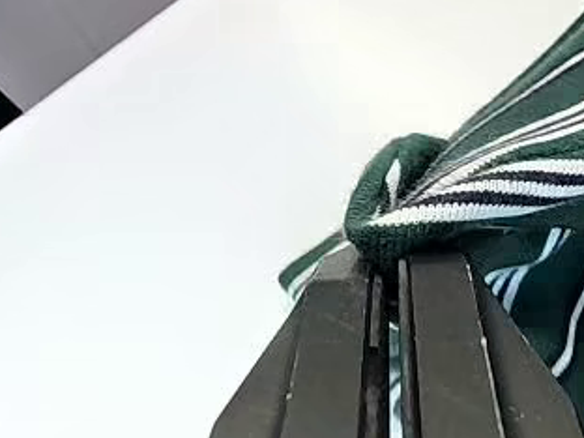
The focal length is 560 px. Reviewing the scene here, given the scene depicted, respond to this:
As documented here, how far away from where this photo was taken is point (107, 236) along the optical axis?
0.290 m

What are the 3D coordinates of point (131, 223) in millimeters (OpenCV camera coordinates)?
(-77, 2, 288)

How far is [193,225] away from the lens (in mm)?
269

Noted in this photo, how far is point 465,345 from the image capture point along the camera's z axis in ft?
0.215

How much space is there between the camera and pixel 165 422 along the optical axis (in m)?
0.216

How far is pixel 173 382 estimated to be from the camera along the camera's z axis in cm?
22.4

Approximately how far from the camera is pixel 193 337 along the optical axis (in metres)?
0.232

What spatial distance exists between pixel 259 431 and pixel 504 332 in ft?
0.103

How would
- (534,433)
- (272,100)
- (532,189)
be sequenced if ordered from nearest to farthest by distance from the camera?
(534,433)
(532,189)
(272,100)

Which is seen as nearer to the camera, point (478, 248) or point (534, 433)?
point (534, 433)

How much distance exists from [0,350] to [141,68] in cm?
17.8

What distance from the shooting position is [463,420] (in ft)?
0.190

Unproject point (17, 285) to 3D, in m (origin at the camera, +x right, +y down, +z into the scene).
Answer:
(-0.134, 0.033, 0.299)

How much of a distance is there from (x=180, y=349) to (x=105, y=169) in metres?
0.131

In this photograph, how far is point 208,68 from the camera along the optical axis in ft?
1.083

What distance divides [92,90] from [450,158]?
12.49 inches

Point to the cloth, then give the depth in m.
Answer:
(526, 184), 0.084 m

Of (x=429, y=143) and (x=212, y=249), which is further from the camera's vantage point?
(x=212, y=249)
